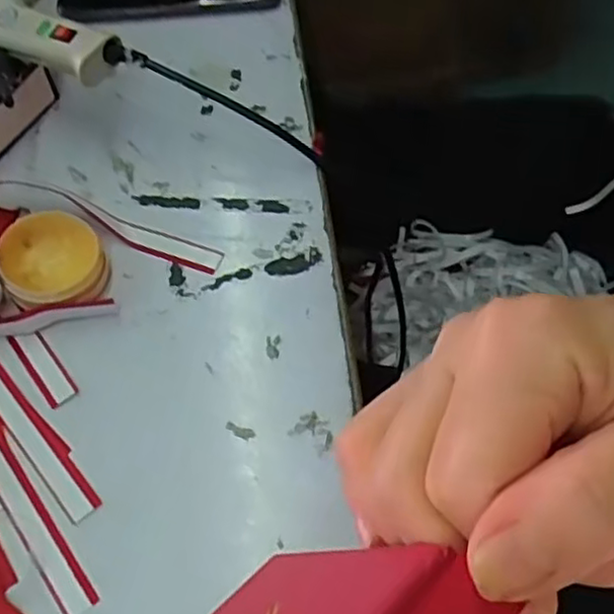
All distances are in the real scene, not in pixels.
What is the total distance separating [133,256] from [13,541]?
0.523 ft

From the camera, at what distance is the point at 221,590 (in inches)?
11.98

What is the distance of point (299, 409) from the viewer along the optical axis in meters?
0.343

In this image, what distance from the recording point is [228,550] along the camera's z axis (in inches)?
12.30

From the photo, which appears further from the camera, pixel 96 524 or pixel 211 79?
pixel 211 79

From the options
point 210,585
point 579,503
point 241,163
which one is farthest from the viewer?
point 241,163

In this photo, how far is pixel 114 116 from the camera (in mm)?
458

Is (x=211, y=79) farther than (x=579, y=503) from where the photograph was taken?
Yes

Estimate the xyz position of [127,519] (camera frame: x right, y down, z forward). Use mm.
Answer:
(-82, 97, 321)

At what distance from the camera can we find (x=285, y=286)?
1.252ft

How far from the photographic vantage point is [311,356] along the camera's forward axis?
359 mm

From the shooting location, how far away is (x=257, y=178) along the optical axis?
41.9cm

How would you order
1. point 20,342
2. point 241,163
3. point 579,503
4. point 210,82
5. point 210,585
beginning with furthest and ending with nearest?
point 210,82
point 241,163
point 20,342
point 210,585
point 579,503

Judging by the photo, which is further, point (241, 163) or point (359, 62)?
point (359, 62)

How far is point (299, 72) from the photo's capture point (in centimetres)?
46.9

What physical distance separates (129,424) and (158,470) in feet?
0.095

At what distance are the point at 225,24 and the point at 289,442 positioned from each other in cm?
30.5

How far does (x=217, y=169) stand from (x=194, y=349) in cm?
12.1

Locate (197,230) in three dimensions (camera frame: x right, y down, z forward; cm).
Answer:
(-6.3, -4.4, 40.5)

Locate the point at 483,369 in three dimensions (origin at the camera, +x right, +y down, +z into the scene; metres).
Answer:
(0.037, 0.013, 0.148)

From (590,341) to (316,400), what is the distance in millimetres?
214

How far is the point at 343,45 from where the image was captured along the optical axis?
31.86 inches

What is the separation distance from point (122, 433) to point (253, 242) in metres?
0.126
